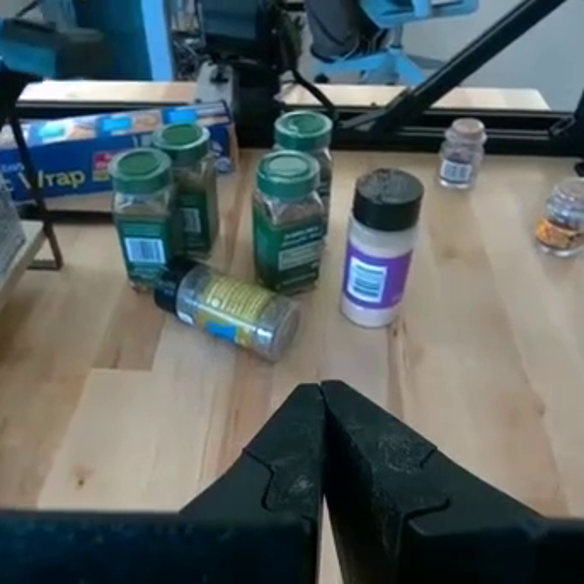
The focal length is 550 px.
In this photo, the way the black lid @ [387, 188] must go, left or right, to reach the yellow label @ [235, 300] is left.
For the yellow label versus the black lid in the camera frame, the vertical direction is down.
